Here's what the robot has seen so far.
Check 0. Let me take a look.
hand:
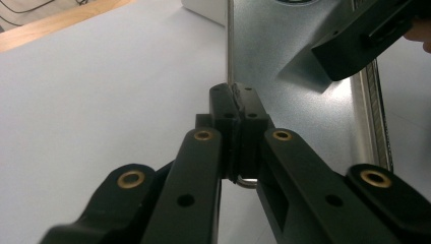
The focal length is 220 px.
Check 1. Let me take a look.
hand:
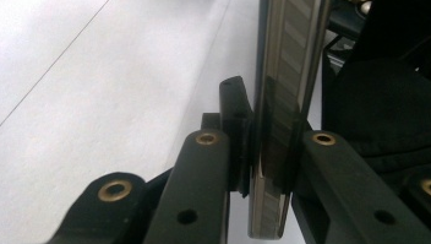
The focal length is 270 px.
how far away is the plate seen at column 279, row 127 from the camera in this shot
approx. 78 mm
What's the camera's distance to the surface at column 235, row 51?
approx. 234 mm
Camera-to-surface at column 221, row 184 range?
approx. 63 mm
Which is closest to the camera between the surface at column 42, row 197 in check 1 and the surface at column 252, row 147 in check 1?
the surface at column 252, row 147 in check 1
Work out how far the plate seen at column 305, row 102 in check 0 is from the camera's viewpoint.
approx. 138 mm
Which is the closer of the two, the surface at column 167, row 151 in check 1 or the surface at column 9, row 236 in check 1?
the surface at column 9, row 236 in check 1
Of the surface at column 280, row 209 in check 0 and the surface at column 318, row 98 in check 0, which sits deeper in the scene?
the surface at column 318, row 98 in check 0
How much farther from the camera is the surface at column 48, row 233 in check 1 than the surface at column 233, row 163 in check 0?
45 mm
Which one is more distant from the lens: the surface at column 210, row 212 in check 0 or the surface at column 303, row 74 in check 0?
the surface at column 303, row 74 in check 0
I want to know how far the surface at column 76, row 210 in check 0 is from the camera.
approx. 178 mm
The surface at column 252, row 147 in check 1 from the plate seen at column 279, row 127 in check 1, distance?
approx. 15 mm
